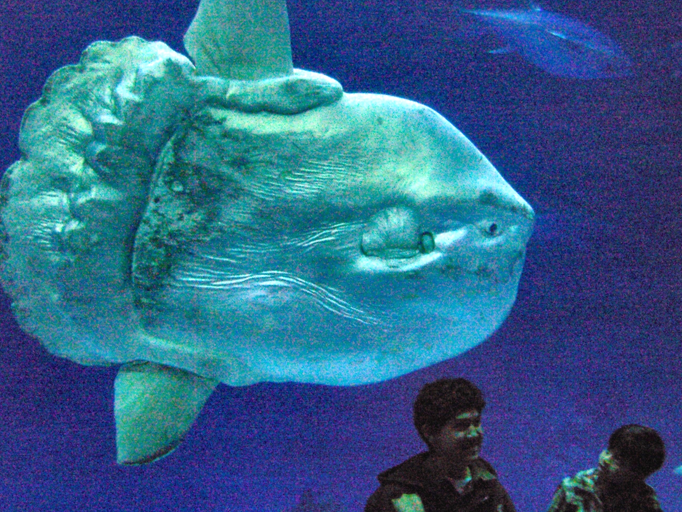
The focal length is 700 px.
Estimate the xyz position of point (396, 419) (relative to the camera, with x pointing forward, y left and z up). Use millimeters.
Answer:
(2737, -216, -634)

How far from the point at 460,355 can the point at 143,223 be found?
151 centimetres

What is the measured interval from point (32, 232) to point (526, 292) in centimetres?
188

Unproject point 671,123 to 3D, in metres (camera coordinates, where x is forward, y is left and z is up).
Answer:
(2.79, -1.34, 0.54)

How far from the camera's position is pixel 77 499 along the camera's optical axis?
2.72 m

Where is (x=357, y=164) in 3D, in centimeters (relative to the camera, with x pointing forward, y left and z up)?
(137, -3, 18)

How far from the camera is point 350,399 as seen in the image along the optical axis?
2722 mm

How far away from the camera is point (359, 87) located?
262 centimetres

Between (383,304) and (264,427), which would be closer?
(383,304)

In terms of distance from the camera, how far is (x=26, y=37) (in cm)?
262

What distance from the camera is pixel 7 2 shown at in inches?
103

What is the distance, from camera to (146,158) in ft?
4.65

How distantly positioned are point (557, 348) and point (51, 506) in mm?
2041

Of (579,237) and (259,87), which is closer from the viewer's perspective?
(259,87)

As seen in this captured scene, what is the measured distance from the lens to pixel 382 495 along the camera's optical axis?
1.46 meters

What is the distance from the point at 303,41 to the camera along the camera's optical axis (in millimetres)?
2617

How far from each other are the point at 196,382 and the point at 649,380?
6.66 ft

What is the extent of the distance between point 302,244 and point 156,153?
35 centimetres

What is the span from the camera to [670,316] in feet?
9.44

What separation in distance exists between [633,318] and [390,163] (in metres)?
1.90
